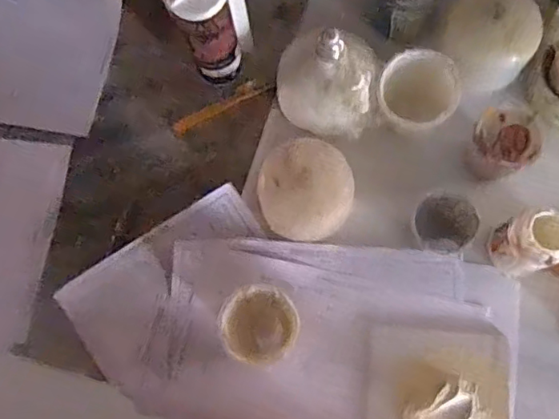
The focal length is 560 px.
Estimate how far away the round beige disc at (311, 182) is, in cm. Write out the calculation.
Edge pixels: (305, 136), (305, 242)
Actual size ≈ 10.7 cm
Apparent size = 242 − 136 = 106 px
Depth = focal length × actual size / apparent size = 560 × 10.7 / 106 = 56.5 cm
